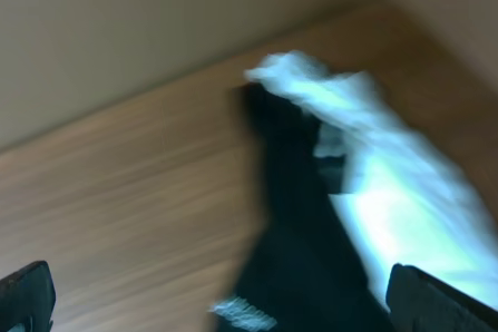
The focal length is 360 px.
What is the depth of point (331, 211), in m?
0.327
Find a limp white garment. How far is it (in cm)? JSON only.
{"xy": [413, 215], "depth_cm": 29.9}
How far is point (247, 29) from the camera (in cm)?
47.2
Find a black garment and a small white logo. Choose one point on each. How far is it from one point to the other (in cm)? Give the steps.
Black garment: pixel (302, 283), depth ≈ 31.7 cm
Small white logo: pixel (247, 318), depth ≈ 31.5 cm
Offset across the image ≈ 5.6 cm
Depth offset = 31.7 - 31.5 = 0.2 cm
Distance = √(offset across the image² + depth offset²) = √(5.6² + 0.2²) = 5.6 cm
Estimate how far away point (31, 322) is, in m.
0.084
